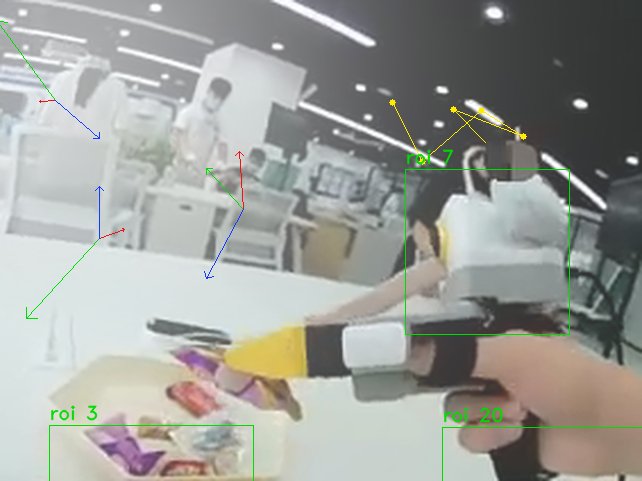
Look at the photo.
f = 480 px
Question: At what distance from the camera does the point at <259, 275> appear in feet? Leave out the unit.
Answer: 3.8

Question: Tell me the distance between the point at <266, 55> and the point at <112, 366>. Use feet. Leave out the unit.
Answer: 18.8

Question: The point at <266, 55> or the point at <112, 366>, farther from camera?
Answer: point at <266, 55>

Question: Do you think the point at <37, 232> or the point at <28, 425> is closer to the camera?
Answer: point at <28, 425>

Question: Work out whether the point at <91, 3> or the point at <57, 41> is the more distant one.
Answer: point at <57, 41>

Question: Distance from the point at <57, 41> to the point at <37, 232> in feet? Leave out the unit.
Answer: 17.6

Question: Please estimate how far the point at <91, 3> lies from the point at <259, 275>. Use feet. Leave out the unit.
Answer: 16.3

